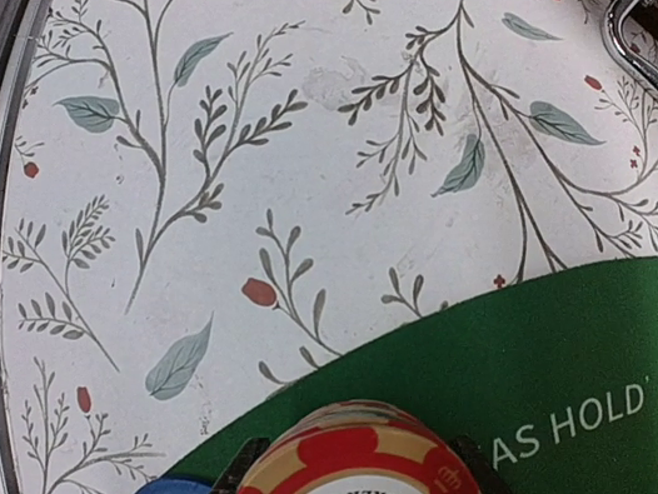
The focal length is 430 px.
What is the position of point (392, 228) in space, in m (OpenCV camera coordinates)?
(0.019, -0.006, 0.127)

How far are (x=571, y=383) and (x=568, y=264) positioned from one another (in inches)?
1.51

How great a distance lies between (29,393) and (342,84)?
0.154m

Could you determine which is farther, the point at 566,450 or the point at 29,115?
the point at 29,115

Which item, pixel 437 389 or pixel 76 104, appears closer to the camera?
pixel 437 389

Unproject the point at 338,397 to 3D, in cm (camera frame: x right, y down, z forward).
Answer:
(0.2, 4.2, 11.5)

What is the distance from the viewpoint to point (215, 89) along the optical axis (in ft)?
0.457

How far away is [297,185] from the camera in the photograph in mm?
131

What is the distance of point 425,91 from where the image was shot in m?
0.137

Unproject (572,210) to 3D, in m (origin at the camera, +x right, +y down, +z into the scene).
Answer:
(0.082, -0.012, 0.127)

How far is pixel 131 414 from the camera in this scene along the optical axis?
11.7cm

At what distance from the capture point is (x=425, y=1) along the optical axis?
0.147m

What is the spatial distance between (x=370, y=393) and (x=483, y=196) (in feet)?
0.229

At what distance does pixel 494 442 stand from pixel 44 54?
0.752ft

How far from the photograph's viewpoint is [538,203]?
5.04 inches

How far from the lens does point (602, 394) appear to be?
0.112 metres

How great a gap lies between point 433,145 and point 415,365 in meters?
0.069

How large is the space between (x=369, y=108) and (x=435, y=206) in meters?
0.040

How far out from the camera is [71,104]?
0.141 m

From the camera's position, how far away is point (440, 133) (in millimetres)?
134
